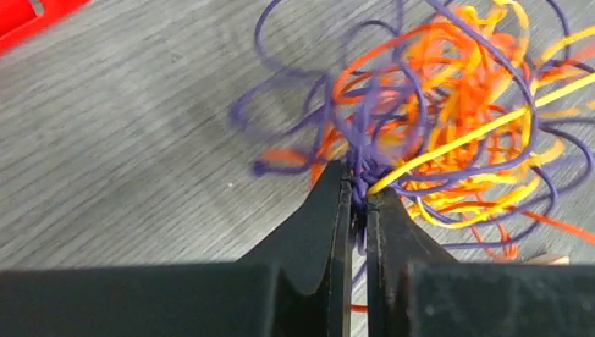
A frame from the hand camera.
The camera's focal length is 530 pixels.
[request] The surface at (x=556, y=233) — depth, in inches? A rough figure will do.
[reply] The depth is 13 in.
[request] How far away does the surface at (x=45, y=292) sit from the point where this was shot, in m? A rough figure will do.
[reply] Its depth is about 0.04 m.
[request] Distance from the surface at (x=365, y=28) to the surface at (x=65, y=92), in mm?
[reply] It comes to 127 mm.
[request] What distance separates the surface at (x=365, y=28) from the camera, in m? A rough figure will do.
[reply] Close to 0.24 m.
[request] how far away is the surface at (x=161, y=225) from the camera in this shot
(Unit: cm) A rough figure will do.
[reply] 20 cm from the camera.
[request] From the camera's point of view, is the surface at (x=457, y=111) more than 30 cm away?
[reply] No
